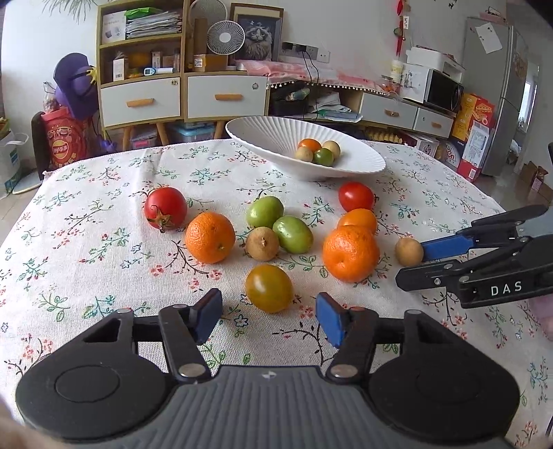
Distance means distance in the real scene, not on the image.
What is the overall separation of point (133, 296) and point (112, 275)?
1.17 inches

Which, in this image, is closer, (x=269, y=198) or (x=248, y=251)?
(x=248, y=251)

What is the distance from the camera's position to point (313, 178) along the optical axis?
0.283 meters

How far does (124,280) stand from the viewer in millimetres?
165

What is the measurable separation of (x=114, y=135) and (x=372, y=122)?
135.3 cm

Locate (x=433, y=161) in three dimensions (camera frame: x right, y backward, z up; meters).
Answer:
(0.363, -0.465, 0.166)

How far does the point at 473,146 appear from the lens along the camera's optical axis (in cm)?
132.0

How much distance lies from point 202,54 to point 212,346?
1228 mm

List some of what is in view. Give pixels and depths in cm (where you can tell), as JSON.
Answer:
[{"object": "red tomato", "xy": [165, 208], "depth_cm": 19.8}, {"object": "floral tablecloth", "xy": [104, 214], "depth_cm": 22.4}, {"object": "olive-yellow tomato", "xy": [269, 287], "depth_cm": 14.9}, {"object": "white ribbed bowl", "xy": [270, 133], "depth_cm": 35.7}, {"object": "larger mandarin", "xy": [350, 254], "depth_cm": 16.5}, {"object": "orange tomato", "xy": [357, 220]}]

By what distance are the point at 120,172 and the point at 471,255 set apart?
0.447m

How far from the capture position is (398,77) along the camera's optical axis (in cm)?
131.9

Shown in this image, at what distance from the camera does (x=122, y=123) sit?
35.81 inches

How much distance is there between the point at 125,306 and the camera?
14.8 cm

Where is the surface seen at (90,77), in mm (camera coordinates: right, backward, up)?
(-780, -756, 694)

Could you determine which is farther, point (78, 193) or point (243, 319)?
point (78, 193)

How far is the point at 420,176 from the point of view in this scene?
1.231 ft

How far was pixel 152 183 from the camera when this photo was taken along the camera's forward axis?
0.267 metres

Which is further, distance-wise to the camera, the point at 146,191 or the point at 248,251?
the point at 146,191
